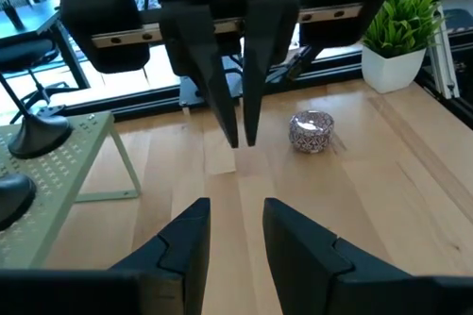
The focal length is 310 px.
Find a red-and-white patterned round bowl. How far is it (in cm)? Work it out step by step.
Position in the image: (312, 123)
Edges: (289, 127), (331, 134)
Span in the image = √((331 − 289)² + (134 − 127)²) = 43 px
Actual span ≈ 5.7 cm
Distance from the camera = focal length × actual span / span in the image = 310 × 5.7 / 43 = 41.1 cm
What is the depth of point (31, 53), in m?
1.830
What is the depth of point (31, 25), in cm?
160.4
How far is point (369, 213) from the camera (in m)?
0.347
